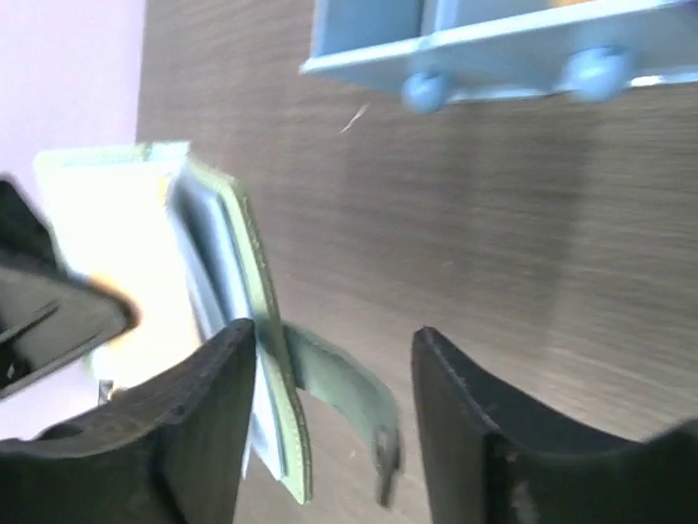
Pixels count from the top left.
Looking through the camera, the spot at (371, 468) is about 12.2 inches away.
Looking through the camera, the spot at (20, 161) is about 25.6 inches away.
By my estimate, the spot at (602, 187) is 8.2 inches from the camera.
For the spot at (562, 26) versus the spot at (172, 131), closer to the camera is the spot at (562, 26).
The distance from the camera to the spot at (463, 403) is 3.5 inches.
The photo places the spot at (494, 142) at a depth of 9.8 inches.
